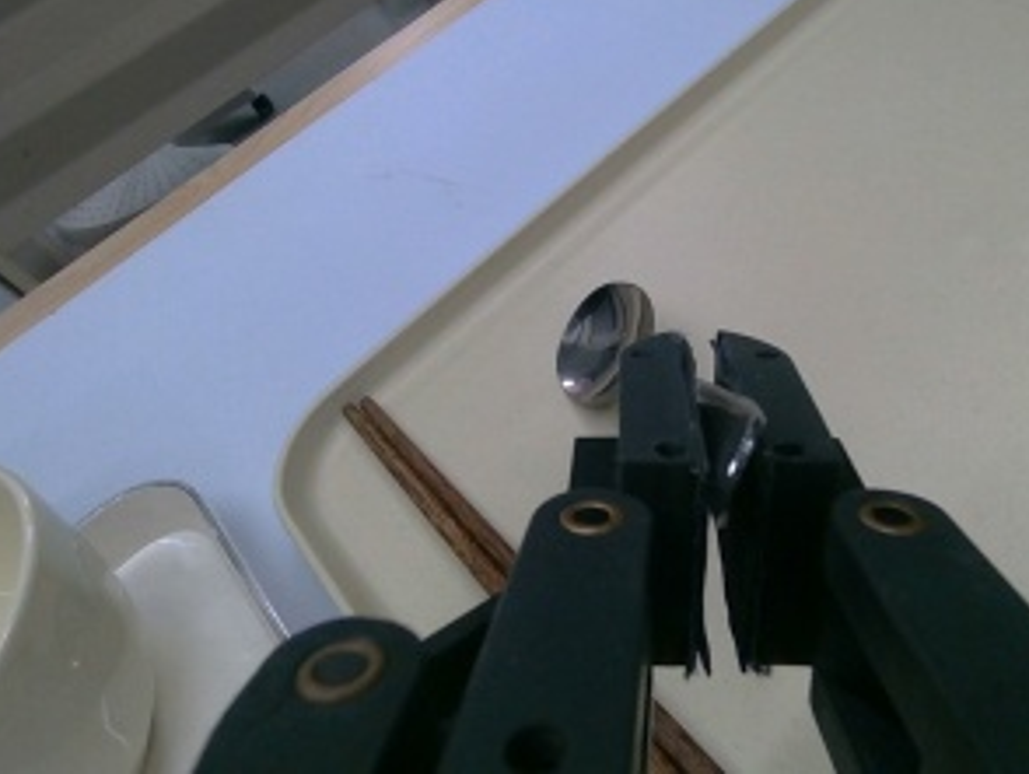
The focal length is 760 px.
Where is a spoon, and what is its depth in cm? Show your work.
Pixel: (610, 320)
Opposite edges: (571, 394), (634, 285)
Span in pixels = sqrt((634 - 571)^2 + (394 - 285)^2) = 126 px
Real span: about 3.7 cm
Depth = focal length * real span / span in pixels = 760 * 3.7 / 126 = 22.3 cm
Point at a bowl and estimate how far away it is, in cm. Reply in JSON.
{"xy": [15, 663], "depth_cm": 13.8}
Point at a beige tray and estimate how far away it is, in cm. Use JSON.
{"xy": [978, 190], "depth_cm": 22.7}
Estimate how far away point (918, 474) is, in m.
0.176
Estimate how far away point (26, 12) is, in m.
1.081
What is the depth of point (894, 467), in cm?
17.9
